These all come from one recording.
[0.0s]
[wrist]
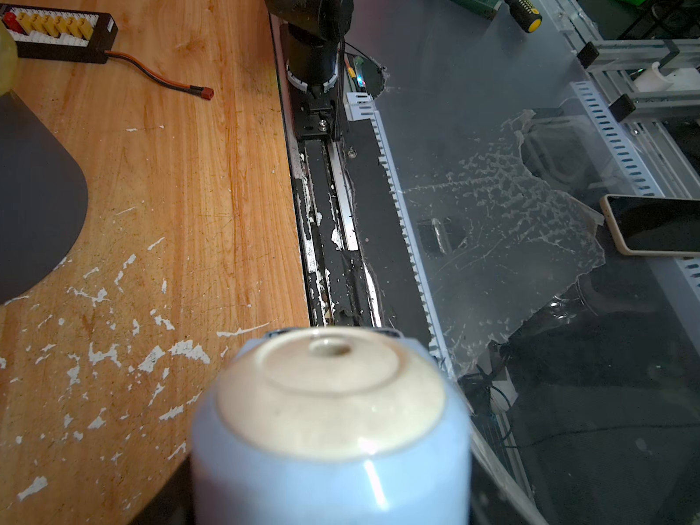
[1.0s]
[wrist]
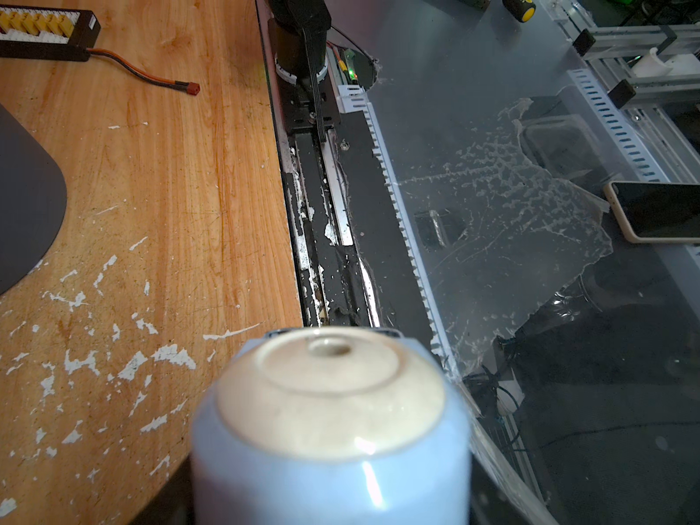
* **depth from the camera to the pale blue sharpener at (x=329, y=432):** 55 mm.
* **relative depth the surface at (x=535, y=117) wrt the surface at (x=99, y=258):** 159 mm.
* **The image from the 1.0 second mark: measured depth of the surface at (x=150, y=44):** 368 mm.
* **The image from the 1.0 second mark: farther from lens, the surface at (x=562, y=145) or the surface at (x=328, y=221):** The surface at (x=562, y=145).
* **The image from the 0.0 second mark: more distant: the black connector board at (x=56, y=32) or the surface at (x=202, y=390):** The black connector board at (x=56, y=32).
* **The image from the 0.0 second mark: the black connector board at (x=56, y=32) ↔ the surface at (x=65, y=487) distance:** 480 mm.
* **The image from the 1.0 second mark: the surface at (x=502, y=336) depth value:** 299 mm.
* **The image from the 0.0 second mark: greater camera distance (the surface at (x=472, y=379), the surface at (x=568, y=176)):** The surface at (x=568, y=176).
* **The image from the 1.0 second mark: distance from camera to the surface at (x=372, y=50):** 426 mm.
